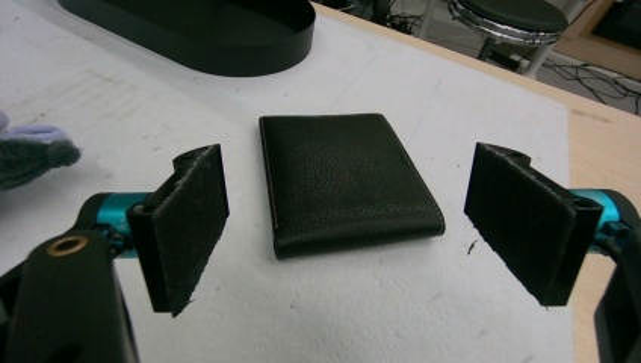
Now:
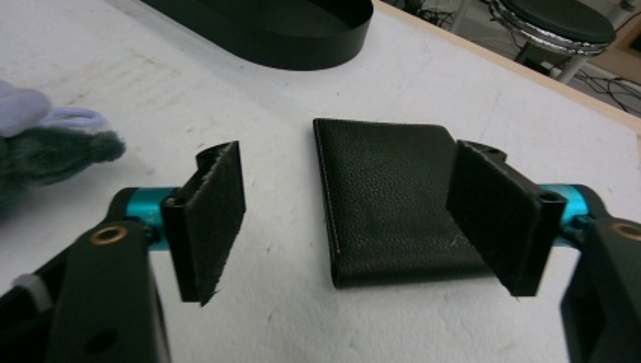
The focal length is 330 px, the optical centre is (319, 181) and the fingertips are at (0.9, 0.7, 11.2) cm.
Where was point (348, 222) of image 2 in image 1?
[286, 201]
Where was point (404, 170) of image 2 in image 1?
[340, 153]
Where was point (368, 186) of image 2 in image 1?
[306, 169]
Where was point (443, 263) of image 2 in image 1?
[374, 230]
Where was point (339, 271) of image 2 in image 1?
[278, 244]
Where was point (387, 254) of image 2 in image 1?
[321, 225]
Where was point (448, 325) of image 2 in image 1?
[381, 283]
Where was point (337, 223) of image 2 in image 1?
[277, 202]
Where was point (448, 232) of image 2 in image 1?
[377, 201]
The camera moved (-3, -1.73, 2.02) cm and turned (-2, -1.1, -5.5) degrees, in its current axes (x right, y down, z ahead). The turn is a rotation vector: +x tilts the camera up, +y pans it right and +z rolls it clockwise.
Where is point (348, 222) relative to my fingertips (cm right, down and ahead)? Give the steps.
Same point in image 1: (286, 201)
Lens distortion: small
Corrected for the turn = (286, 201) rotated by (2, 1.1, 5.5) degrees = (291, 187)
Disparity in x = 291 − 348 = -57 px
Pixels from centre = 291 − 319 = -28 px
Depth = (focal length × move right − pixels from centre × move ahead) / disparity = (330 × (-3) − (-28) × 2.02) / (-57) = (-990 − (-56.56)) / (-57) = -933.44 / (-57) = 16.4 cm
Right of the camera = (x − centre x) × depth / focal length = (348 − 319) × 16.4 / 330 = 1.4 cm
Down from the camera = (y − centre y) × depth / focal length = (222 − 181) × 16.4 / 330 = 2.0 cm
From the fingertips = (right, down, depth) − fingertips = (1.4, 2.0, 16.4) − (0.9, 0.7, 11.2) = (0.5, 1.3, 5.2) cm
Between the fingers? no
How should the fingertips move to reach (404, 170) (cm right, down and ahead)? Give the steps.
Same point in image 1: (340, 153)
Lens distortion: small
Corrected for the turn = (340, 153) rotated by (2, 1.1, 5.5) degrees = (350, 144)
Disparity in x = 350 − 404 = -54 px
Pixels from centre = 350 − 319 = 31 px
Depth = (focal length × move right − pixels from centre × move ahead) / disparity = (330 × (-3) − 31 × 2.02) / (-54) = (-990 − 62.62) / (-54) = -1052.62 / (-54) = 19.5 cm
Right of the camera = (x − centre x) × depth / focal length = (404 − 319) × 19.5 / 330 = 5.0 cm
Down from the camera = (y − centre y) × depth / focal length = (170 − 181) × 19.5 / 330 = -0.7 cm
From the fingertips = (right, down, depth) − fingertips = (5.0, -0.7, 19.5) − (0.9, 0.7, 11.2) = (4.1, -1.4, 8.3) cm
Between the fingers? no
